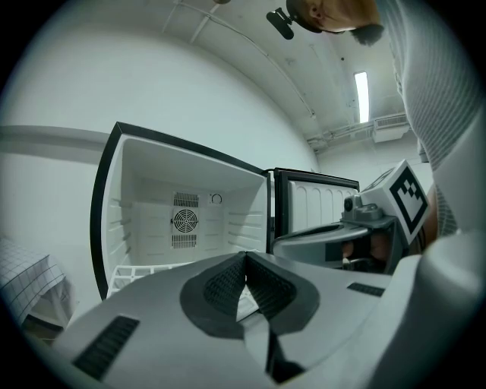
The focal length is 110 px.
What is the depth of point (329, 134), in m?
2.35
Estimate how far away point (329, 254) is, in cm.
8.8
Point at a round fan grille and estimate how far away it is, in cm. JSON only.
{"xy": [185, 221], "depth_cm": 37.2}
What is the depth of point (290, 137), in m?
1.91
